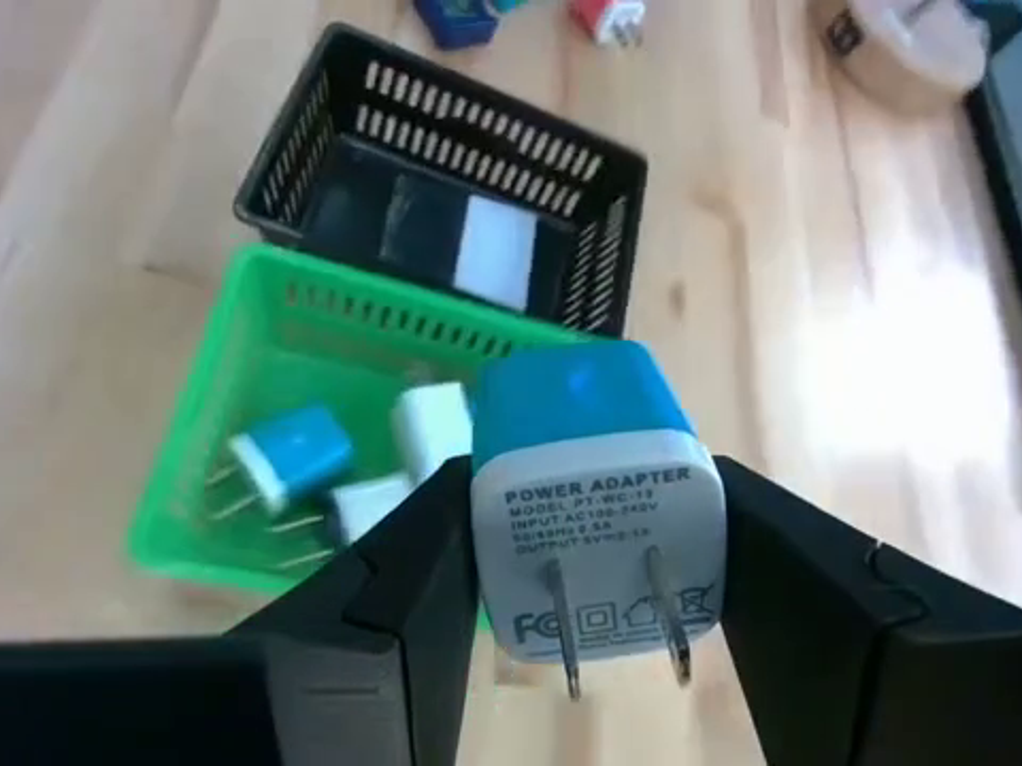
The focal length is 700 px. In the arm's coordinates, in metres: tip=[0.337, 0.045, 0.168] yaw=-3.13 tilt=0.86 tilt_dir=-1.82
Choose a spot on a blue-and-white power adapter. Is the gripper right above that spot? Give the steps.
Blue-and-white power adapter: pixel (588, 460)
Where the gripper would land: (609, 496)
Offset right in the picture ≈ -0.012 m
Offset up in the picture ≈ -0.003 m
Picture right, in the arm's axes = (cos(yaw), sin(yaw)) = (cos(-3.13), sin(-3.13)) = (-1.000, -0.012)
Picture up, in the arm's axes = (-sin(yaw), cos(yaw)) = (0.012, -1.000)
Move = offset right · picture right + offset up · picture up = -0.012 · (-1.000, -0.012) + (-0.003) · (0.012, -1.000) = (0.012, 0.003) m
Goal = tip + move = (0.337, 0.045) + (0.012, 0.003) = (0.349, 0.048) m
Distance to move = √(0.012² + 0.003²) = 0.012 m
Lined up (within 0.02 m)? 0.012 < 0.02, so yes
